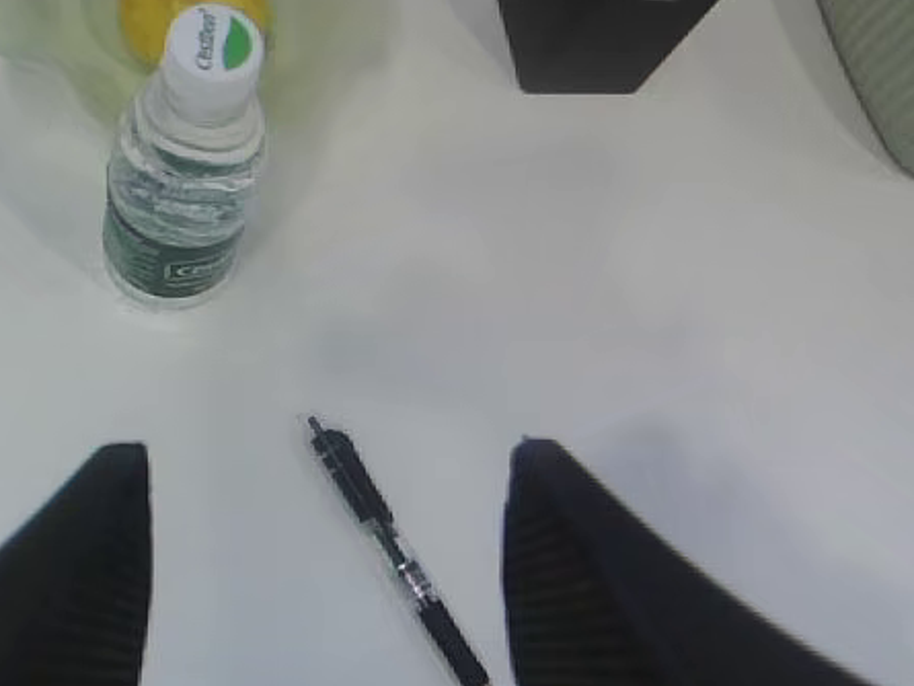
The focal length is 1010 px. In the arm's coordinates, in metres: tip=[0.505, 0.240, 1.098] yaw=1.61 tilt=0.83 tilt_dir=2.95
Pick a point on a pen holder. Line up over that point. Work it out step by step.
Pen holder: at (590, 25)
Where the gripper would land: (122, 660)
Gap right in the picture ≈ 0.205 m
Gap up in the picture ≈ 0.301 m
Picture right, in the arm's axes = (cos(yaw), sin(yaw)) = (cos(1.61), sin(1.61)) = (-0.039, 0.999)
Picture up, in the arm's axes = (-sin(yaw), cos(yaw)) = (-0.999, -0.039)
Move = gap right * picture right + gap up * picture up = 0.205 * (-0.039, 0.999) + 0.301 * (-0.999, -0.039) = (-0.309, 0.193) m
New position = tip + move = (0.505, 0.240) + (-0.309, 0.193) = (0.196, 0.433) m
Distance to move = sqrt((-0.309)^2 + 0.193^2) = 0.364 m
Lined up before the move (within 0.02 m)? 0.364 >= 0.02, so no
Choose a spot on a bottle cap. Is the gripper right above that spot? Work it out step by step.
Bottle cap: at (216, 46)
Where the gripper would land: (122, 660)
Gap right in the picture ≈ 0.001 m
Gap up in the picture ≈ 0.173 m
Picture right, in the arm's axes = (cos(yaw), sin(yaw)) = (cos(1.61), sin(1.61)) = (-0.039, 0.999)
Picture up, in the arm's axes = (-sin(yaw), cos(yaw)) = (-0.999, -0.039)
Move = gap right * picture right + gap up * picture up = 0.001 * (-0.039, 0.999) + 0.173 * (-0.999, -0.039) = (-0.173, -0.006) m
New position = tip + move = (0.505, 0.240) + (-0.173, -0.006) = (0.332, 0.234) m
Distance to move = sqrt((-0.173)^2 + (-0.006)^2) = 0.173 m
Lined up (within 0.02 m)? 0.173 >= 0.02, so no
